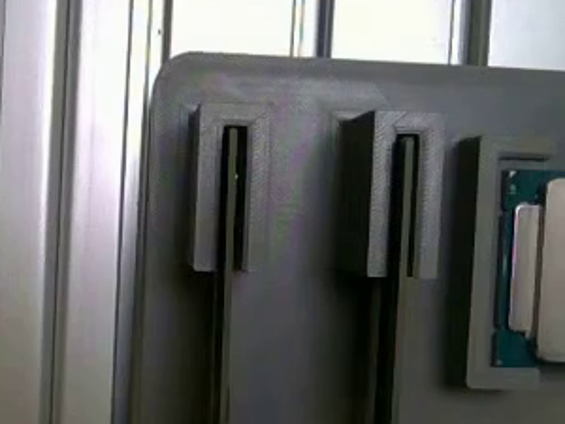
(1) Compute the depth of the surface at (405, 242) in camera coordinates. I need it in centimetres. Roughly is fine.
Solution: 15
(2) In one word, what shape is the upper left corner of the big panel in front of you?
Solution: Rounded
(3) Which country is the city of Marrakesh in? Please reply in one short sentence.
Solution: Marrakesh is in Morocco.
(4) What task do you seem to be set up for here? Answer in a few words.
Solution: Handling computer parts
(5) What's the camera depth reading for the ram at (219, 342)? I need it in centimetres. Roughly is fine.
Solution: 17
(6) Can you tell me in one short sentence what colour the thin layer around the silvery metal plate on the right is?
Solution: It is teal, a dark blue-green.
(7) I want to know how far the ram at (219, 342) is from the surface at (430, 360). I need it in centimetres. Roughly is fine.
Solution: 5
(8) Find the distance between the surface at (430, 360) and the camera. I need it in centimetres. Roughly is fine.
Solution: 18
